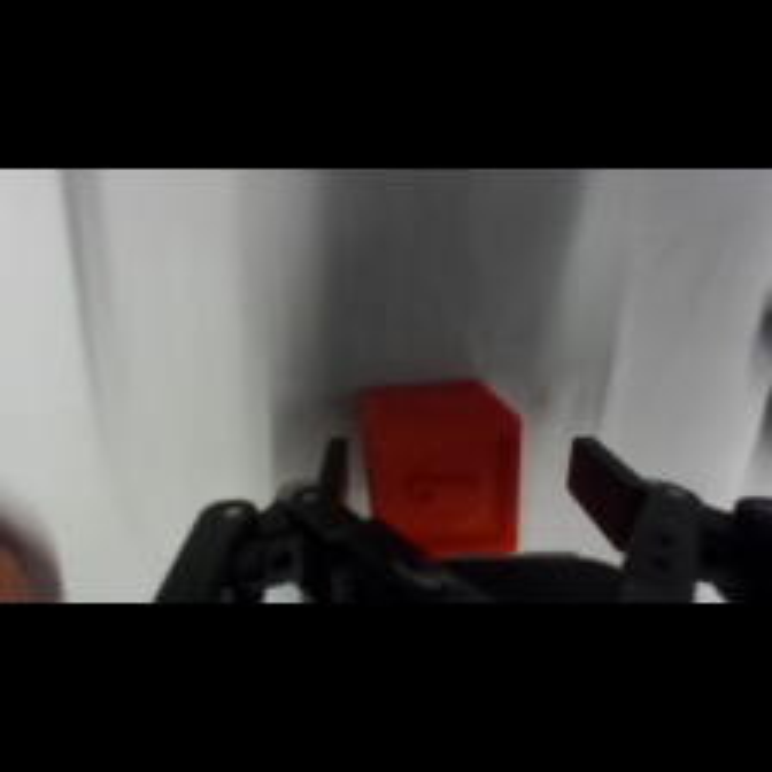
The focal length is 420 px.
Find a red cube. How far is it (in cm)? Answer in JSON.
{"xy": [442, 460], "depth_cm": 15.0}
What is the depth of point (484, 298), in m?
0.18
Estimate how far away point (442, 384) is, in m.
0.19
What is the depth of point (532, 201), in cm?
17.2
